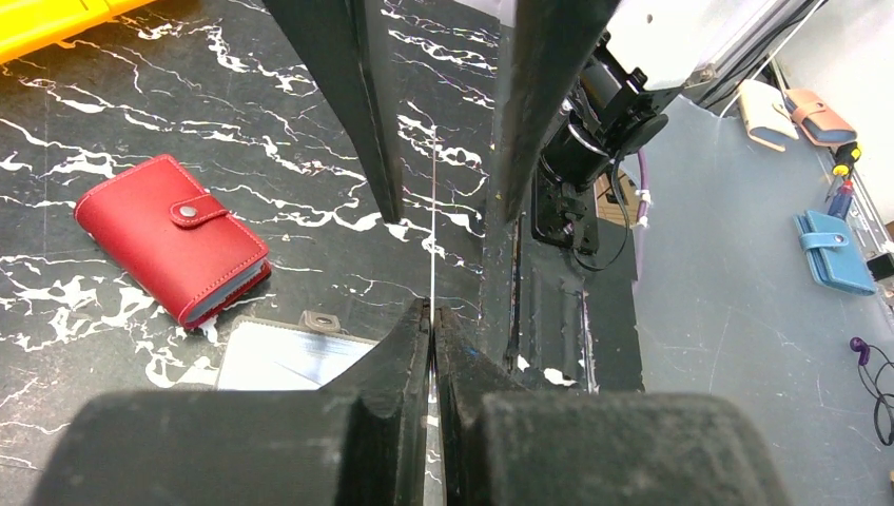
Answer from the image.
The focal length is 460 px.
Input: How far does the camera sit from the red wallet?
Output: The scene depth at the red wallet is 289 millimetres.
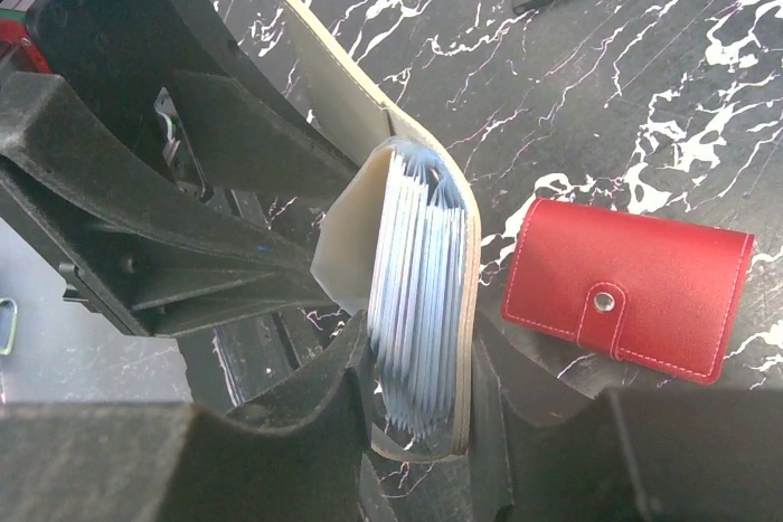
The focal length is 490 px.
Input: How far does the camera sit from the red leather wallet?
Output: The scene depth at the red leather wallet is 226 millimetres.
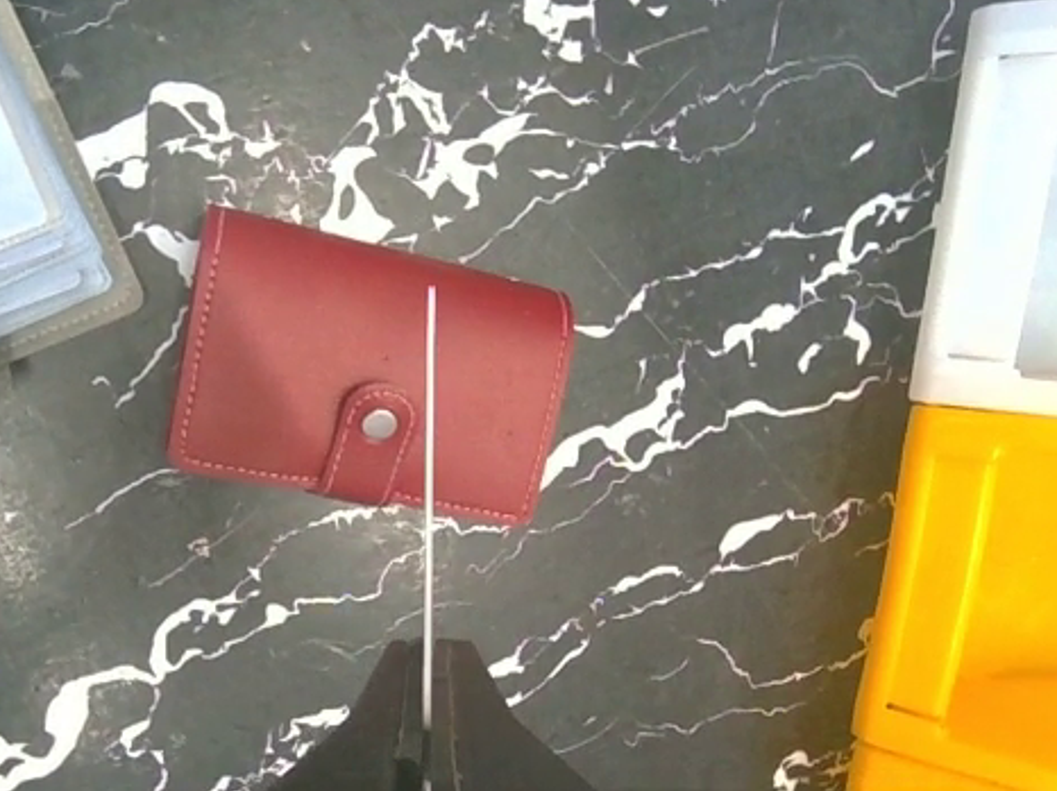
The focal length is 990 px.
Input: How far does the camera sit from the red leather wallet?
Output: The scene depth at the red leather wallet is 262 millimetres.
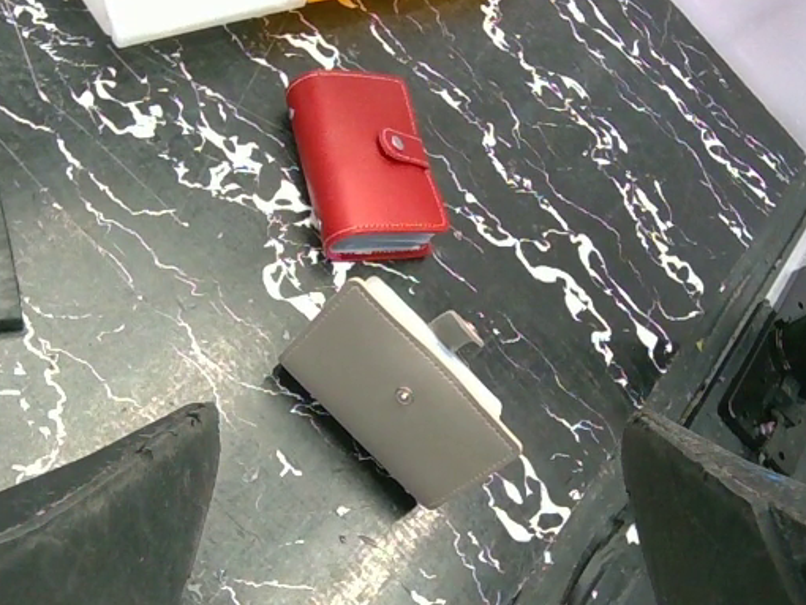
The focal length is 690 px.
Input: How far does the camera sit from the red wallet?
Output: The scene depth at the red wallet is 366 millimetres.
